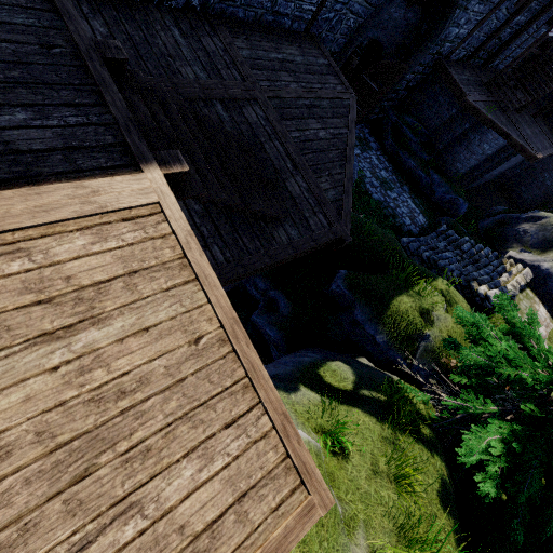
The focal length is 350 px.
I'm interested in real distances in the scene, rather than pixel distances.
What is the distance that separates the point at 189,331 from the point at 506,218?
68.8 feet

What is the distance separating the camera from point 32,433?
6.70ft

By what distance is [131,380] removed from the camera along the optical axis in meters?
2.40

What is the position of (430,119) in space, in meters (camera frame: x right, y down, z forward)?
(7.88, -8.04, 17.47)

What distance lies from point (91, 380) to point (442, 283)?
9.49 meters

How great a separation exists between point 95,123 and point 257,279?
5.92 metres

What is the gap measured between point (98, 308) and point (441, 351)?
24.6 ft

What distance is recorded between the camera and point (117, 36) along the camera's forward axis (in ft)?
20.9

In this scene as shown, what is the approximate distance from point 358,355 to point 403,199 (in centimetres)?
1050

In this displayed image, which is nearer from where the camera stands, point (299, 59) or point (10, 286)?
point (10, 286)

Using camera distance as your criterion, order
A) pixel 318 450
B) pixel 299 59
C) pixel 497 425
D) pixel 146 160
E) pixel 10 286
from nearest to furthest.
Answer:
pixel 10 286 < pixel 146 160 < pixel 318 450 < pixel 497 425 < pixel 299 59

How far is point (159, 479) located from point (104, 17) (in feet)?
25.7

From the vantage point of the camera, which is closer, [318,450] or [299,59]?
[318,450]

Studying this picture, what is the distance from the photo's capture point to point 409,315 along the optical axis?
26.2 ft

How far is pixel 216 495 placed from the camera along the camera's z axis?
2383 millimetres

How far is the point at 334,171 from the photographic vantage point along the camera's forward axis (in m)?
8.12

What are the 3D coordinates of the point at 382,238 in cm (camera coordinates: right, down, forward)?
(306, -111, 990)

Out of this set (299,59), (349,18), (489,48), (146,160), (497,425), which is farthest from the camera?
(489,48)

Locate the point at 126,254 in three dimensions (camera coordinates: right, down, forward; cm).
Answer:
(-118, -18, 274)

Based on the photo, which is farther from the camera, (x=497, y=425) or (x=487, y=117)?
(x=487, y=117)

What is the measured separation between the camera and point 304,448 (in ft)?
9.15

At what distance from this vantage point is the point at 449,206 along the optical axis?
17.6 metres

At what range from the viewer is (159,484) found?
88.5 inches
